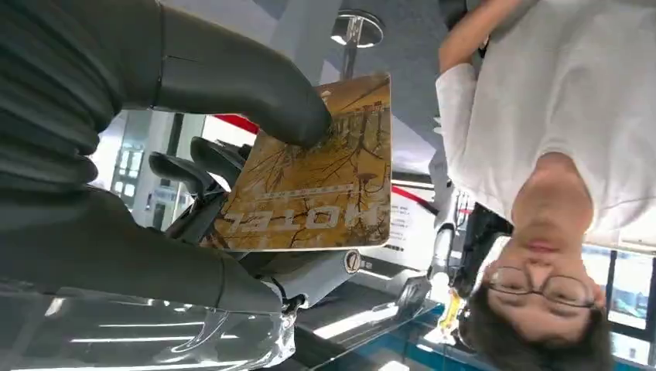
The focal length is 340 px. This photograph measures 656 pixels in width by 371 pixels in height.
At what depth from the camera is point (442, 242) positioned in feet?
5.79

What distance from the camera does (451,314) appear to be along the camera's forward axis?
5.902ft

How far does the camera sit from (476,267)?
1708 mm

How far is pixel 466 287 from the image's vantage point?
1719mm
